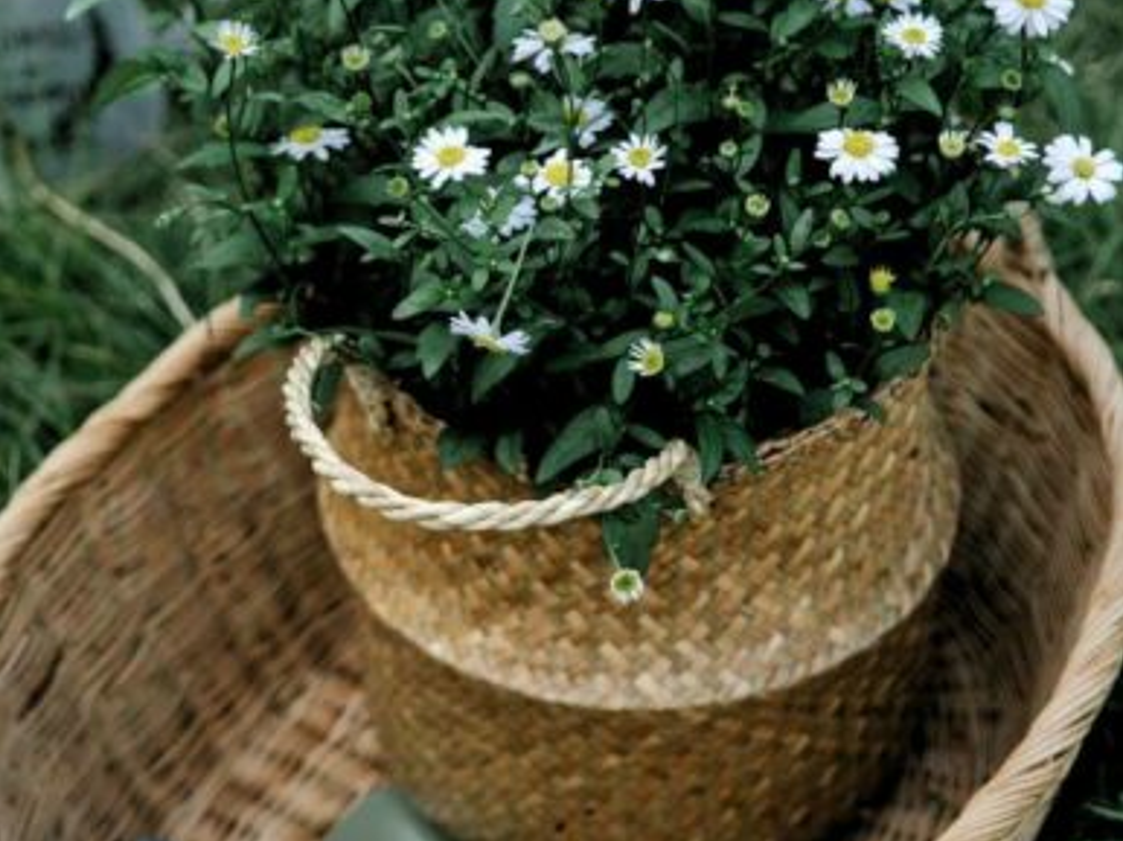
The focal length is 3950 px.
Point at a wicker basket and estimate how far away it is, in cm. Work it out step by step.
Location: (656, 676)
Edge pixels: (365, 630), (923, 653)
Span in the image = √((923 - 365)² + (653 - 630)²) = 558 px
Real span ≈ 20.6 cm
Distance from the camera = focal length · real span / span in the image = 3950 · 20.6 / 558 = 145.8 cm
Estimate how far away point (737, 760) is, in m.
1.472
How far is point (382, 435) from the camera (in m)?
1.438
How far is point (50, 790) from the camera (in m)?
1.544
